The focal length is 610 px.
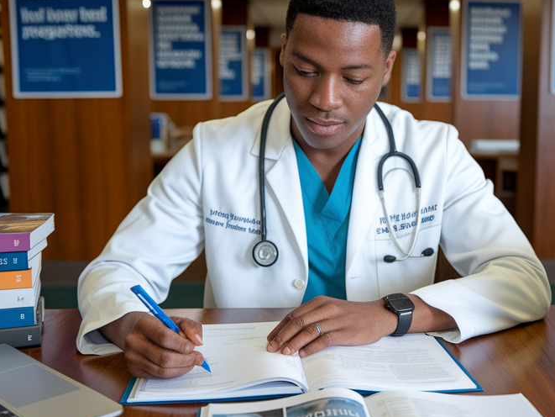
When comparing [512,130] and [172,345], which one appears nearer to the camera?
[172,345]

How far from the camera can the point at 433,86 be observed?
30.4ft

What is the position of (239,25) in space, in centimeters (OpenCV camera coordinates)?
(-56, -278, 937)

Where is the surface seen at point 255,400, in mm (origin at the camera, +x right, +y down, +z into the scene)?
(-30, 273, 885)

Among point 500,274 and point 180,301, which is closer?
point 500,274

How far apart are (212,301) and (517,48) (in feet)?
20.3

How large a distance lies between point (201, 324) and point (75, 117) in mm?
3196

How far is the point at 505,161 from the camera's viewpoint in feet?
16.6

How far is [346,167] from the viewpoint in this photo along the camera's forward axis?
157 centimetres

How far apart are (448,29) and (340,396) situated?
30.9 feet

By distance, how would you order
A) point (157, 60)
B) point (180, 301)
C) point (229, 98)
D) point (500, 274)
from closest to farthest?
point (500, 274)
point (180, 301)
point (157, 60)
point (229, 98)

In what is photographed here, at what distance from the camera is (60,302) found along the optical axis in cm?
379

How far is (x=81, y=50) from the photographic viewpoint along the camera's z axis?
3921 mm

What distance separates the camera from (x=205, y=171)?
156 cm

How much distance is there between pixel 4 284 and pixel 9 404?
30cm

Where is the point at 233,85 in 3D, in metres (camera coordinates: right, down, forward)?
(-0.63, -1.80, 9.03)

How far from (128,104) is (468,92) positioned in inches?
167

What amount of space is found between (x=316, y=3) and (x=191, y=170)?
513mm

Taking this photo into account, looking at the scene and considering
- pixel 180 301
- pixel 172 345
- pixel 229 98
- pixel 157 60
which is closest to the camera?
pixel 172 345

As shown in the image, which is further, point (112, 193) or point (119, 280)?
point (112, 193)

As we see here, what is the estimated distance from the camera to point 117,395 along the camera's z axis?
0.93 m

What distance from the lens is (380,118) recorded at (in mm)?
1599

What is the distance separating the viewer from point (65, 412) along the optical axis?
0.85 meters
